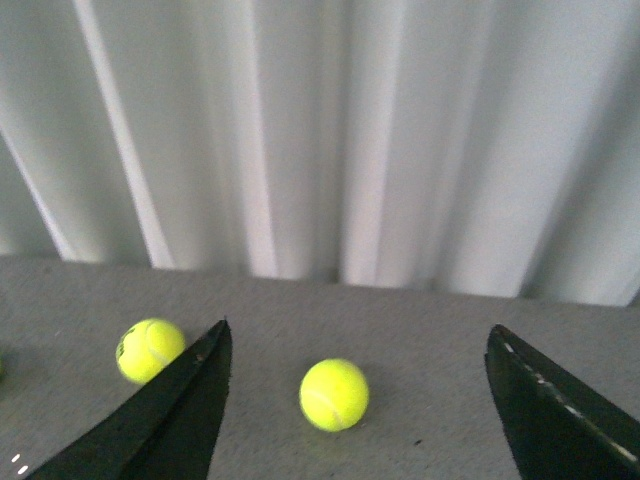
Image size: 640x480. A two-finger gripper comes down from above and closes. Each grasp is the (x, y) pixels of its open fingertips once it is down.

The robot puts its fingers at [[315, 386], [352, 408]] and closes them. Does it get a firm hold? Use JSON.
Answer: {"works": false, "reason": "too_narrow"}

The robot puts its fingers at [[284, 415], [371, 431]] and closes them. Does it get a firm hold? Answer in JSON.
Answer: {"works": false, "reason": "slips"}

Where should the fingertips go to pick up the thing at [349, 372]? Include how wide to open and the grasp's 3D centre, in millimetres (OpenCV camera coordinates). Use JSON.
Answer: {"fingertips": [[290, 394], [378, 399]], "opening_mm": 90, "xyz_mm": [14, 154, 402]}

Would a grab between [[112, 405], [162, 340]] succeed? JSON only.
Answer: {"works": false, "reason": "finger_hits_object"}

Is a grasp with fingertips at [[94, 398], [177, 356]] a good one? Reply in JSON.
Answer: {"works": false, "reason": "slips"}

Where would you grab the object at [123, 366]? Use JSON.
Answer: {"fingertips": [[111, 371], [189, 335]]}

